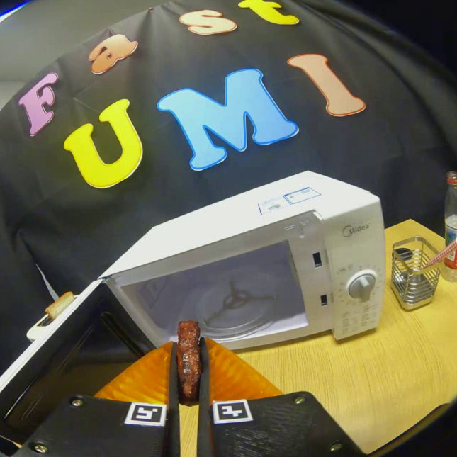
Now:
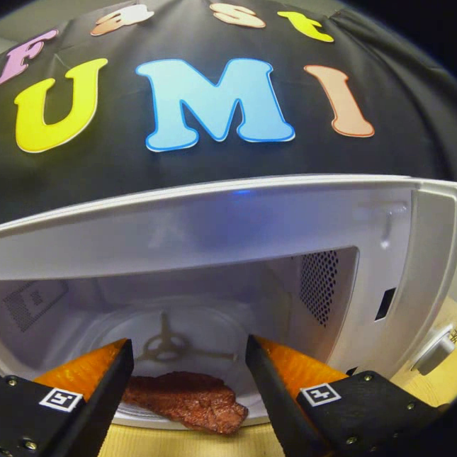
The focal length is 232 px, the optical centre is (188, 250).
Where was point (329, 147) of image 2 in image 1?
[330, 130]
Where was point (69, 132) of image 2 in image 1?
[129, 167]
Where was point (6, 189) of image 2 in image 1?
[92, 217]
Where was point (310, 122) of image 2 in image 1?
[308, 112]
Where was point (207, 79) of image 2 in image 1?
[215, 100]
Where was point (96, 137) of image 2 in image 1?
[148, 166]
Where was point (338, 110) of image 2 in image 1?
[328, 94]
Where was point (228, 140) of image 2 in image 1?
[248, 148]
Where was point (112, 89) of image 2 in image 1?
[144, 125]
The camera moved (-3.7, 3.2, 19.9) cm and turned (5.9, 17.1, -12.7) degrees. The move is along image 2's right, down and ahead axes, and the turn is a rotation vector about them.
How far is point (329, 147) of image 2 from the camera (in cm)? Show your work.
In image 1: (330, 130)
Lens distortion: too large to triangulate
Estimated depth ≈ 42.0 cm
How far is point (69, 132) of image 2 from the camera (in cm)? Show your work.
In image 1: (129, 167)
Lens distortion: too large to triangulate
Estimated depth ≈ 44.8 cm
